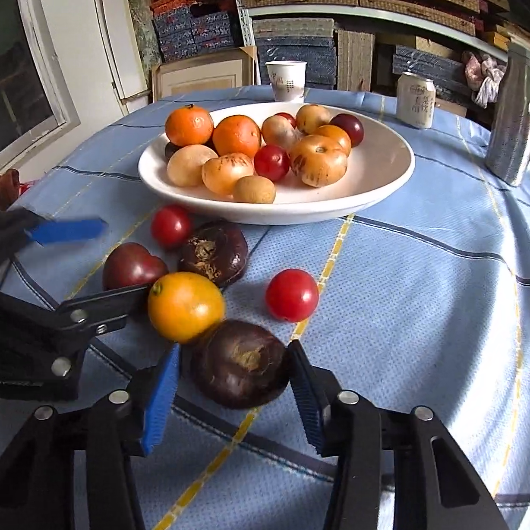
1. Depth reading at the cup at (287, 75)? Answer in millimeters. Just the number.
345
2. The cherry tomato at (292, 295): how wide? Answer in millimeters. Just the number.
26
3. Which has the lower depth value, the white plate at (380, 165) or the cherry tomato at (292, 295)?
cherry tomato
